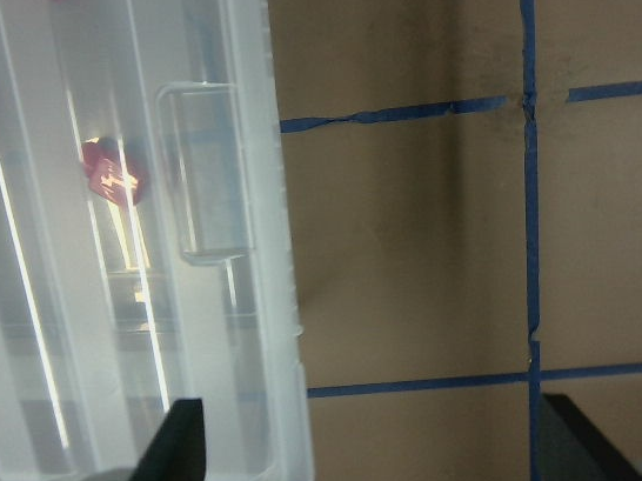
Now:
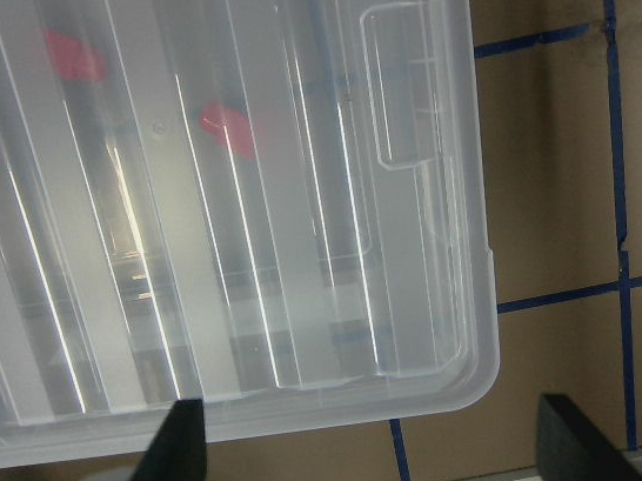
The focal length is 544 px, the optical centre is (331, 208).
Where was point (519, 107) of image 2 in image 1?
[425, 178]
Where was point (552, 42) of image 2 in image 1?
[464, 113]
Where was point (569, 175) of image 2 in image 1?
[478, 255]
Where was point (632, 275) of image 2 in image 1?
[543, 368]
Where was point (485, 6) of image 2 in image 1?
[392, 68]
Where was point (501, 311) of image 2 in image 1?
[398, 389]
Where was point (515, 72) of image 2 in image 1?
[423, 141]
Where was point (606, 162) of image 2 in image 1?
[519, 245]
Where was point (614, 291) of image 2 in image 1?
[523, 382]
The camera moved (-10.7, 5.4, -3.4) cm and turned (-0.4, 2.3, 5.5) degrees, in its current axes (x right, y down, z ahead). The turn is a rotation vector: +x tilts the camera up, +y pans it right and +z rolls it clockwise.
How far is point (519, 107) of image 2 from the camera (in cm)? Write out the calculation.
Match in image 1: (425, 178)
Lens distortion: small
With the camera's turn undone = (425, 178) rotated by (0.4, -2.3, -5.5) degrees = (399, 167)
Disparity in x = 399 − 519 = -120 px
Pixels from centre = 399 − 331 = 68 px
Depth = (focal length × move right − pixels from centre × move ahead) / disparity = (544 × (-10.7) − 68 × (-3.4)) / (-120) = (-5820.8 − (-231.2)) / (-120) = -5589.6 / (-120) = 46.6 cm
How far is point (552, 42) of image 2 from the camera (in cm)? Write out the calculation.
Match in image 1: (464, 113)
Lens distortion: small
With the camera's turn undone = (464, 113) rotated by (0.4, -2.3, -5.5) degrees = (431, 99)
Disparity in x = 431 − 552 = -121 px
Pixels from centre = 431 − 331 = 100 px
Depth = (focal length × move right − pixels from centre × move ahead) / disparity = (544 × (-10.7) − 100 × (-3.4)) / (-121) = (-5820.8 − (-340)) / (-121) = -5480.8 / (-121) = 45.3 cm
